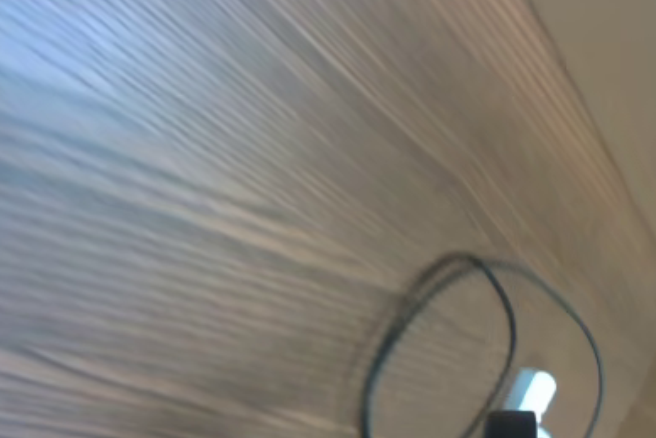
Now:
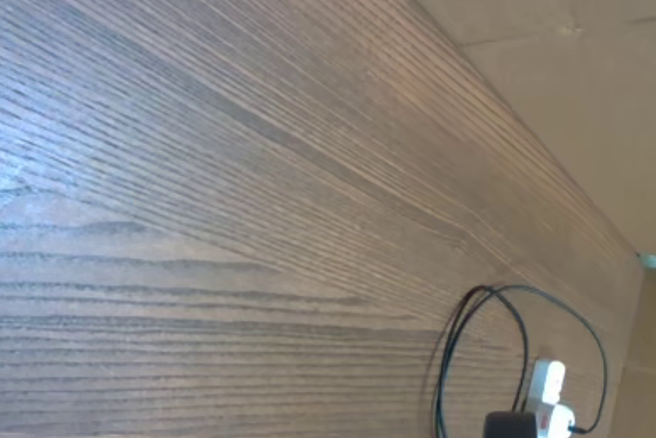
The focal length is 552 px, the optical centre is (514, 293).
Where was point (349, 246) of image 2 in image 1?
[277, 137]
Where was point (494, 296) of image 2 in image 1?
[482, 272]
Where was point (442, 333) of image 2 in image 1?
[396, 297]
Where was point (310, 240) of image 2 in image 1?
[214, 109]
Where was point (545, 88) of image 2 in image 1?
[598, 20]
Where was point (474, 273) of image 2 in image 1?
[460, 234]
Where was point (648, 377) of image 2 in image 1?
out of view
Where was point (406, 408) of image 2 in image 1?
[326, 377]
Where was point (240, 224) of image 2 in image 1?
[95, 42]
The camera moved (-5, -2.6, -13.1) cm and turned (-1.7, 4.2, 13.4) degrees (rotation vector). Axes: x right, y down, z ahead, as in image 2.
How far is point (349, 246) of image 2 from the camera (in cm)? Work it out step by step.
In image 1: (277, 137)
Lens distortion: small
Corrected for the turn = (277, 137) rotated by (1.7, -4.2, -13.4) degrees = (192, 180)
Disparity in x = 192 - 349 = -157 px
Pixels from centre = 192 - 514 = -322 px
Depth = (focal length * move right - pixels from centre * move ahead) / disparity = (552 * (-5) - (-322) * (-13.1)) / (-157) = (-2760 - 4218.2) / (-157) = -6978.2 / (-157) = 44.4 cm
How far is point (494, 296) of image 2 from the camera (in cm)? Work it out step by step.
In image 1: (482, 272)
Lens distortion: small
Corrected for the turn = (482, 272) rotated by (1.7, -4.2, -13.4) degrees = (435, 268)
Disparity in x = 435 - 494 = -59 px
Pixels from centre = 435 - 514 = -79 px
Depth = (focal length * move right - pixels from centre * move ahead) / disparity = (552 * (-5) - (-79) * (-13.1)) / (-59) = (-2760 - 1034.9) / (-59) = -3794.9 / (-59) = 64.3 cm
